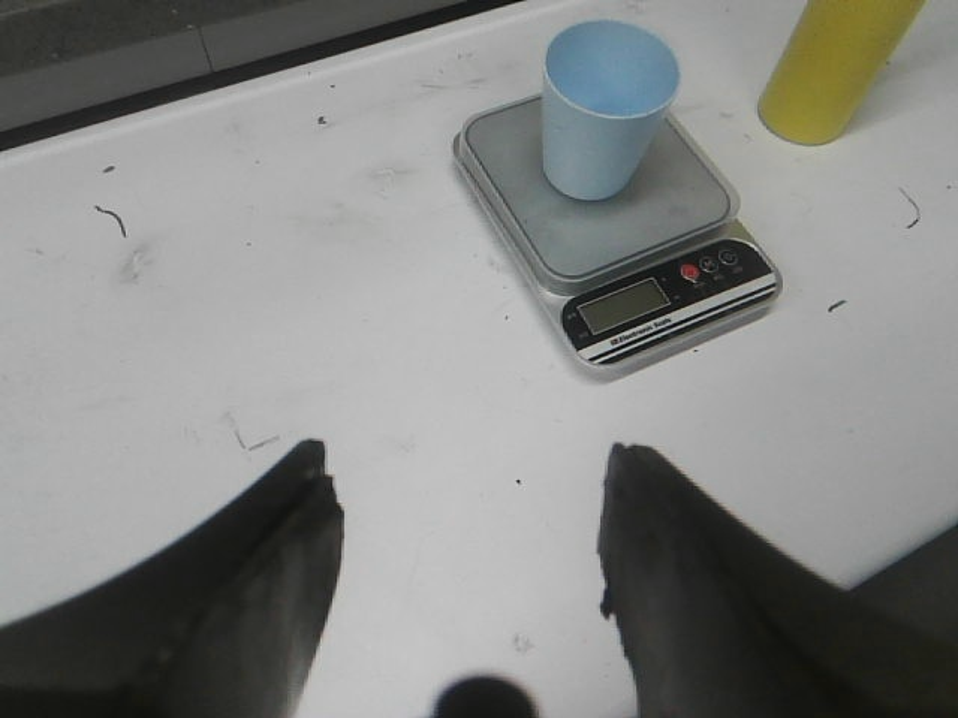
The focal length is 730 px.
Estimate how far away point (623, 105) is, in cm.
45.0
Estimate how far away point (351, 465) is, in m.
0.41
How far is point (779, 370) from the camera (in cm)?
44.7
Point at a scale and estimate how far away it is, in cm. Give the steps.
Position in the image: (644, 272)
Endpoints: (523, 272), (708, 161)
Span in pixels = sqrt((708 - 523)^2 + (272 - 161)^2) = 216 px
True span ≈ 14.5 cm
Depth = focal length * true span / span in pixels = 730 * 14.5 / 216 = 49.0 cm
